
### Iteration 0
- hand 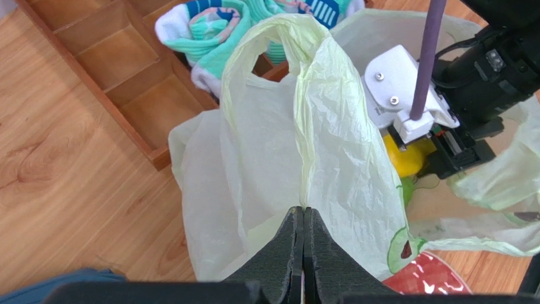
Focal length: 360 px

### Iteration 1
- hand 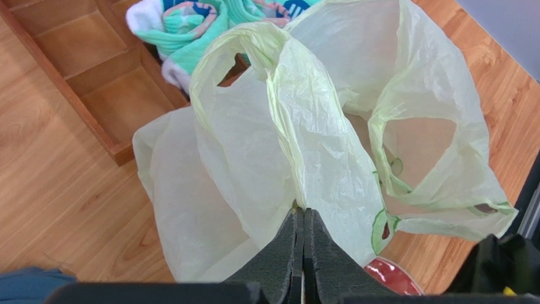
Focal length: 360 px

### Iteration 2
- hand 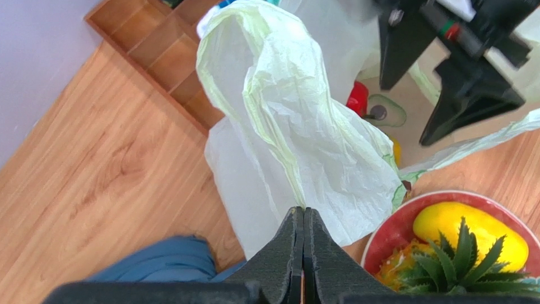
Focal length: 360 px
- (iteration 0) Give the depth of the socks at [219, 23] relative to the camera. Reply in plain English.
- Close to 39.3 centimeters.
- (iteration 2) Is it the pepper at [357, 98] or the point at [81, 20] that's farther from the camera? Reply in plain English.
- That's the point at [81, 20].
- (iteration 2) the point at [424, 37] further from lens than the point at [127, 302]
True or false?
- True
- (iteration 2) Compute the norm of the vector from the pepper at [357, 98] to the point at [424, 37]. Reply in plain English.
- Straight line: 17.5 centimeters.
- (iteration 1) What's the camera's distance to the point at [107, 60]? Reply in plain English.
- Somewhere near 39.4 centimeters.
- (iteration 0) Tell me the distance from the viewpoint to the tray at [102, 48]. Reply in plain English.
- Maybe 45.9 centimeters.
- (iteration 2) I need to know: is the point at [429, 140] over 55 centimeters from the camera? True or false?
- False
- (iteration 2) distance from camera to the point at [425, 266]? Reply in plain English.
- Roughly 29.5 centimeters from the viewpoint.
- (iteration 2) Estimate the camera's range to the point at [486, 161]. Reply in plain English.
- Depth: 44.1 centimeters.
